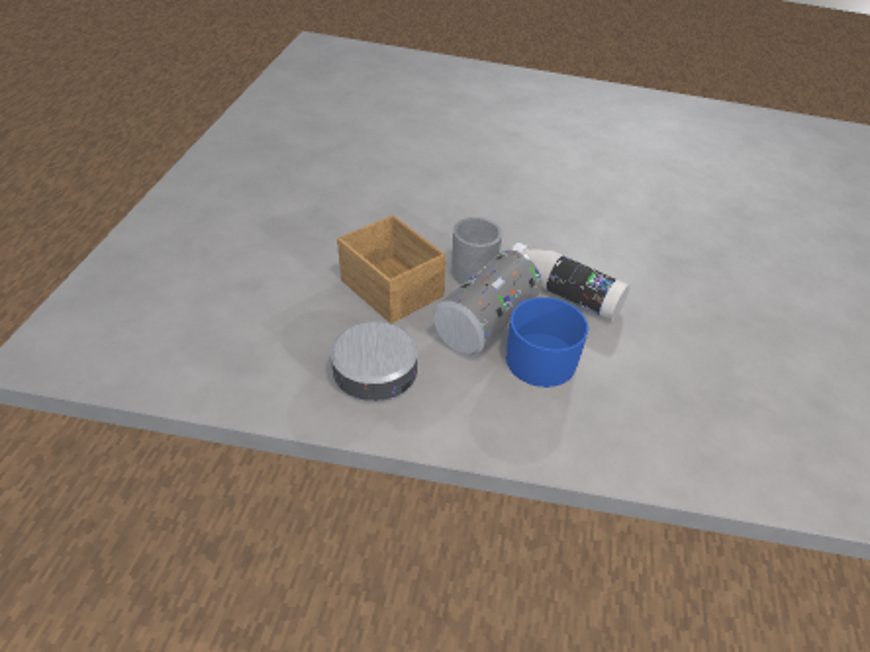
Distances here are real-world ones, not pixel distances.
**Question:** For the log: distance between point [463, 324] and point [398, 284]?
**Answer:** roughly 0.09 metres

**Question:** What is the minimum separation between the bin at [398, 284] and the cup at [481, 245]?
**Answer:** roughly 0.03 metres

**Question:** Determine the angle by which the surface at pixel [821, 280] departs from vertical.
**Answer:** roughly 90°

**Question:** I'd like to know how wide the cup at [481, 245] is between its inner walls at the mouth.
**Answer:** roughly 0.05 metres

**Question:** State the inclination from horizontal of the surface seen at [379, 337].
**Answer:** roughly 0°

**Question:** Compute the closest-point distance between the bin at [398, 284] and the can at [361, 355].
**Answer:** roughly 0.03 metres

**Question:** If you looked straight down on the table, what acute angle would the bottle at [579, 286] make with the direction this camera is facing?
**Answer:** roughly 56°

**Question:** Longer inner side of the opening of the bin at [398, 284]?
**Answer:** roughly 0.09 metres

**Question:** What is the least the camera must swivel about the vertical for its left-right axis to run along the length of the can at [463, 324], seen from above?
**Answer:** roughly 52°

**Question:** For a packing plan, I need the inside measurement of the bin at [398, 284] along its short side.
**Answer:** roughly 0.07 metres

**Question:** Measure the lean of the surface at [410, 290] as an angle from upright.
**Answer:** roughly 0°

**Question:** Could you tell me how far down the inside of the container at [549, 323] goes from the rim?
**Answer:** roughly 0.05 metres

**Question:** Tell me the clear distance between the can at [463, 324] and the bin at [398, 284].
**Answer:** roughly 0.03 metres

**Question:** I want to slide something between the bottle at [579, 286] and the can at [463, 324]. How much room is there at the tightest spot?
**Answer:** roughly 0.02 metres

